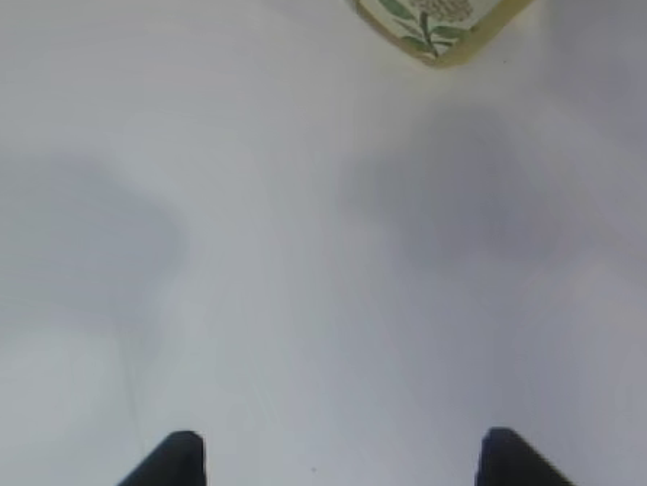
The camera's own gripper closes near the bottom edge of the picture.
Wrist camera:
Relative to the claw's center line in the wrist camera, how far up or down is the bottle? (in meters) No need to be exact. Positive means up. 0.07
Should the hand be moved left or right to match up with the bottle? right
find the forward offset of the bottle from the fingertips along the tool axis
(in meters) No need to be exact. 0.13
